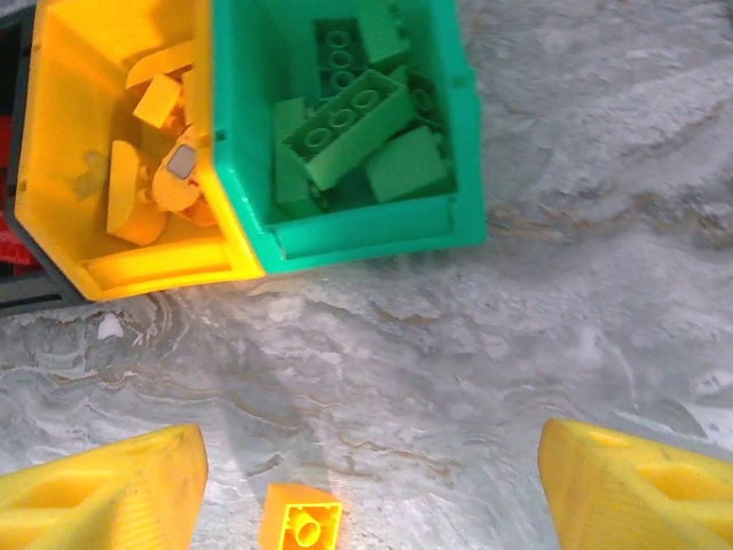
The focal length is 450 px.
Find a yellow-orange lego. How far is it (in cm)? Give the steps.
Position in the image: (301, 518)
Edge pixels: (263, 516), (340, 516)
Apparent size = 340 - 263 = 77 px
Real size ≈ 4.0 cm
Depth = focal length * real size / apparent size = 450 * 4.0 / 77 = 23.4 cm
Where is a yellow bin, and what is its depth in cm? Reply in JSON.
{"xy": [89, 42], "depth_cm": 28.8}
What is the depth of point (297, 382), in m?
0.264
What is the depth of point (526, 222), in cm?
24.5
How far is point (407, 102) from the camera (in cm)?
22.6
